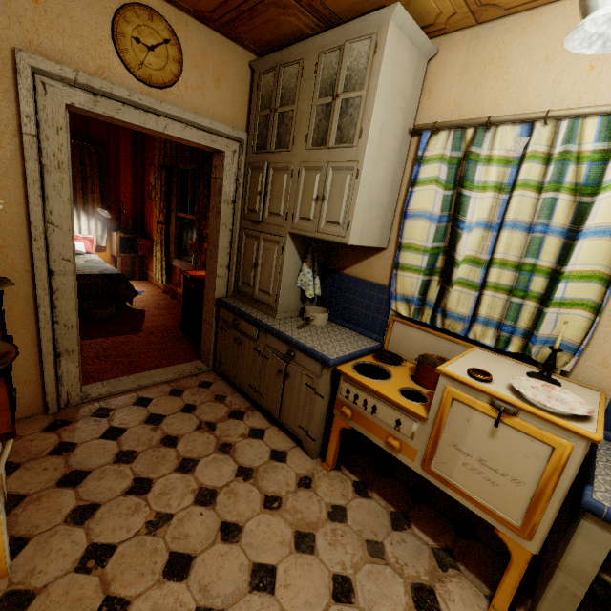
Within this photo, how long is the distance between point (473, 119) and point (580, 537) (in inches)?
82.1

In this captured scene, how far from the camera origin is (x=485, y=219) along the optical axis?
183 cm

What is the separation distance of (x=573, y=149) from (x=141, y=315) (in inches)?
187

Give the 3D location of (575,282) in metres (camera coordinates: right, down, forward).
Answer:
(1.35, -0.12, 1.53)

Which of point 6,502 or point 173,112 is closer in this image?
point 6,502

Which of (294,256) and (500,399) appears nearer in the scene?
(500,399)

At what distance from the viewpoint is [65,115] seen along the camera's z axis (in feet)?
6.46

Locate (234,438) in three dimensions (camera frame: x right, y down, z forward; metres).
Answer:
(-0.54, 1.01, 2.31)

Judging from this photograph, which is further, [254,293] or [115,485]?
[254,293]

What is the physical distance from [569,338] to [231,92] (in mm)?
2935

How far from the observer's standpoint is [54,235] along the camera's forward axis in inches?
79.4

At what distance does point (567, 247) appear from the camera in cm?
157

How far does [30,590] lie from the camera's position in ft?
4.22

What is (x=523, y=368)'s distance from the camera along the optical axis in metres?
1.70

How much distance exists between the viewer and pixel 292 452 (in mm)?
2264

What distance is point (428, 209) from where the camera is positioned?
2061 millimetres

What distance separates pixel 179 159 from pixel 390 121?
11.3ft

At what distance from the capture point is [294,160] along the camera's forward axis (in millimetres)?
2309

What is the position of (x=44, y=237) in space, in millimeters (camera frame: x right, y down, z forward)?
(-1684, -440, 1970)

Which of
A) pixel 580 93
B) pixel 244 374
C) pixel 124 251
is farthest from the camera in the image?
pixel 124 251

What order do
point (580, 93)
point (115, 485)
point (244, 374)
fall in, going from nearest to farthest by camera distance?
point (580, 93) → point (115, 485) → point (244, 374)

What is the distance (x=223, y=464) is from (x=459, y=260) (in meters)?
2.03

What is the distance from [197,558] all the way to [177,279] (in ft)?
14.5
